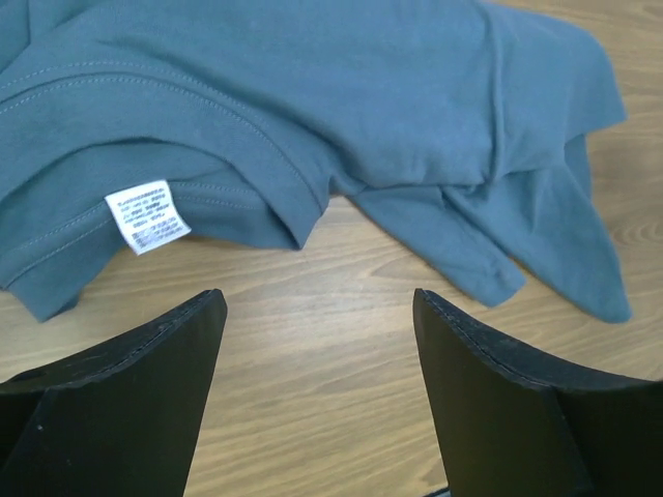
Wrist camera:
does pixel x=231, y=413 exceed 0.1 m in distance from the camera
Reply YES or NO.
YES
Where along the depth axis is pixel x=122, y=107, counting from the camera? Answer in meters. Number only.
0.167
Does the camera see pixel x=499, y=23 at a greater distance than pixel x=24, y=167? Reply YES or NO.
YES
